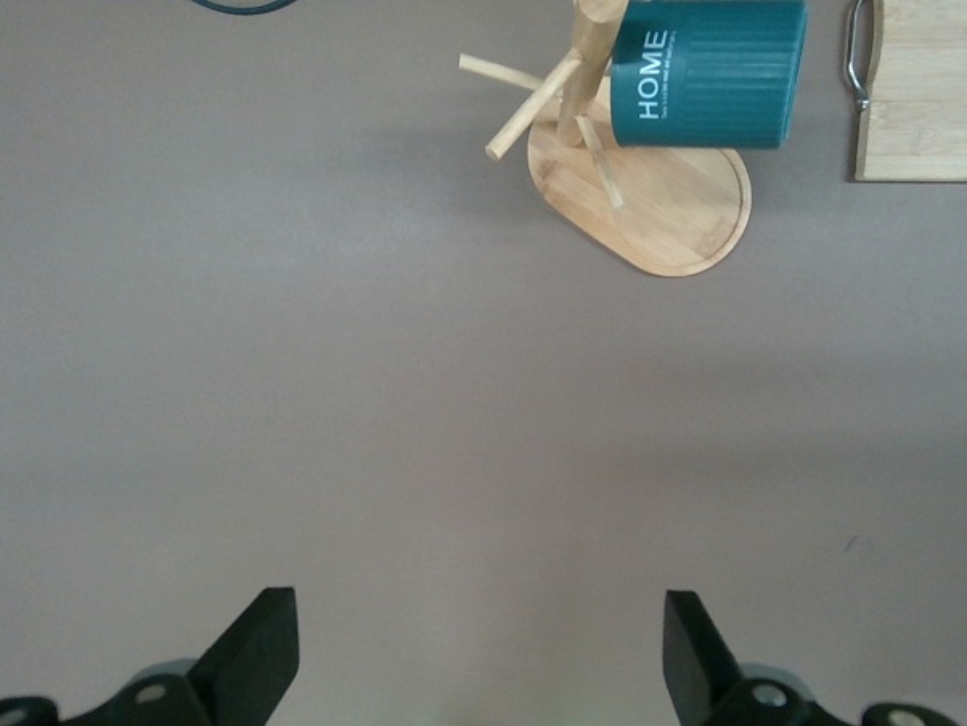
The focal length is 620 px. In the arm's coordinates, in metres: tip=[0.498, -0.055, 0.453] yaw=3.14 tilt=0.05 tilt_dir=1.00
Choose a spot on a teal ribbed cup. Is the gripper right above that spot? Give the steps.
Teal ribbed cup: pixel (704, 71)
Spot straight below the gripper: (522, 392)
Error right in the picture ≈ 0.110 m
Error up in the picture ≈ 0.209 m
Picture right, in the arm's axes = (cos(yaw), sin(yaw)) = (cos(3.14), sin(3.14)) = (-1.000, 0.002)
Picture up, in the arm's axes = (-sin(yaw), cos(yaw)) = (-0.002, -1.000)
Move = error right × picture right + error up × picture up = 0.110 × (-1.000, 0.002) + 0.209 × (-0.002, -1.000) = (-0.110, -0.209) m
New position = tip + move = (0.498, -0.055) + (-0.110, -0.209) = (0.388, -0.264) m
Length of the move = √((-0.110)² + (-0.209)²) = 0.236 m
Lined up (within 0.02 m)? 0.236 ≥ 0.02, so no
